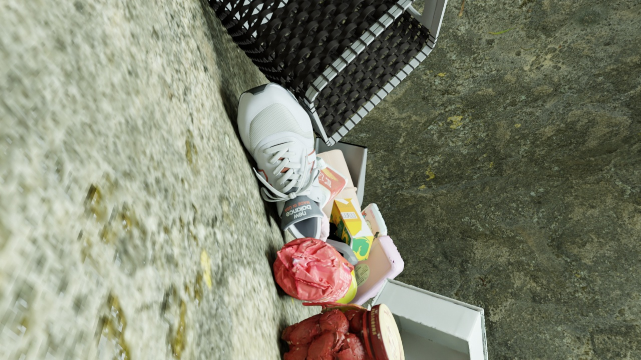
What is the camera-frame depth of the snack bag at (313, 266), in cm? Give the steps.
Edge pixels: (273, 269), (353, 269)
Actual size across the line of sight ≈ 10.1 cm
Apparent size = 353 - 273 = 80 px
Focal length ≈ 460 px
Depth = focal length × actual size / apparent size = 460 × 10.1 / 80 = 58.1 cm
